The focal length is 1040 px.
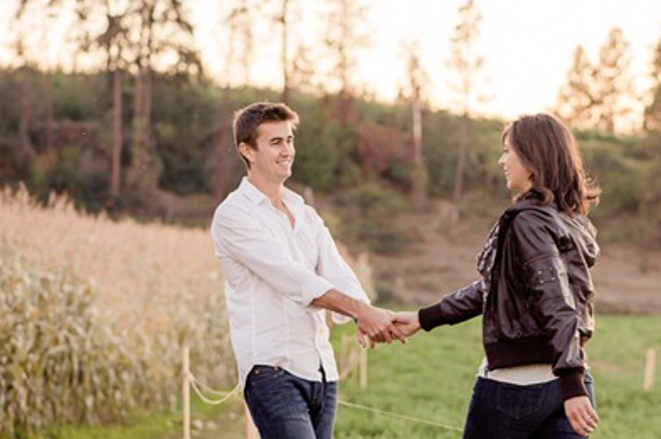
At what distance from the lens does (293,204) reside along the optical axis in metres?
4.03

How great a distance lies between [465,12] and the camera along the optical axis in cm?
3783

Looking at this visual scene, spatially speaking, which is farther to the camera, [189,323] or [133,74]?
[133,74]

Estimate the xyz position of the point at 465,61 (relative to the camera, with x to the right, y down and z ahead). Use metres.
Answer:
(5.06, -5.95, 39.07)

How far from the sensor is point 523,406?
3.37 metres

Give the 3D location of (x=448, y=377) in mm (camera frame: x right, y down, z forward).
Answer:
(1661, 2232, 14656)

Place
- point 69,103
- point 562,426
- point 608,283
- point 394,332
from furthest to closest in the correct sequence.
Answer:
point 608,283, point 69,103, point 394,332, point 562,426

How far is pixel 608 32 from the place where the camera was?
46168mm

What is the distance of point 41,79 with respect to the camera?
29.9 m

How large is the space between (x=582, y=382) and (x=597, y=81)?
1799 inches

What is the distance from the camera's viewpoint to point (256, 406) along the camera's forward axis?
3.59 m

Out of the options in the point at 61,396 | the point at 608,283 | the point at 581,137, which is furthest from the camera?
the point at 581,137

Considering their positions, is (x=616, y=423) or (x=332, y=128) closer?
(x=616, y=423)

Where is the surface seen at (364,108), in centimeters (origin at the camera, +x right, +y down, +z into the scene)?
(130, -428, 4030)

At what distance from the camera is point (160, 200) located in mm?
32112

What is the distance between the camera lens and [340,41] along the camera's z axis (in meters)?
35.8

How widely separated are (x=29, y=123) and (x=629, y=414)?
74.6ft

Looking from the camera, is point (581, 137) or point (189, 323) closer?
point (189, 323)

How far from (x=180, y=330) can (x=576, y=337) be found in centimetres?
873

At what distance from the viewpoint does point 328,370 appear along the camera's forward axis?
373cm

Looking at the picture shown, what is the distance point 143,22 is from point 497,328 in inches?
1111

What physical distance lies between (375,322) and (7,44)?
25.8 meters

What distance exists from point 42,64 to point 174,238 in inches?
616
